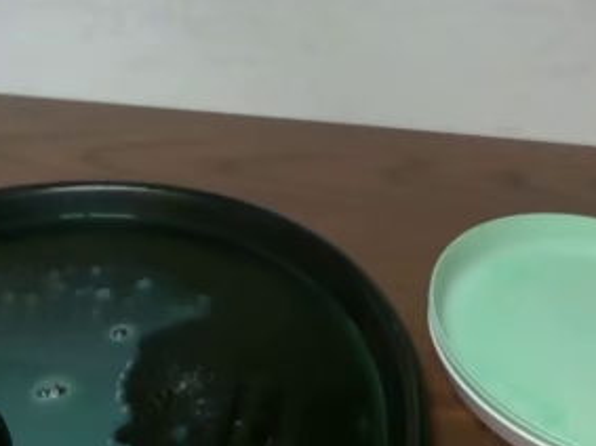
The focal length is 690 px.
Which one's nearer, the spot at pixel column 257, row 381 or the spot at pixel column 131, row 45?
Answer: the spot at pixel column 257, row 381
From the viewpoint of this shot, is the spot at pixel column 466, row 68 under 90 cm away? (yes/no)
Answer: yes
Need depth of the spot at pixel column 436, row 125 from the camera. I need it in centimetres.
Answer: 60.2 cm
The spot at pixel column 363, row 381 — depth? I need it in centimetres.
Answer: 32.9 cm
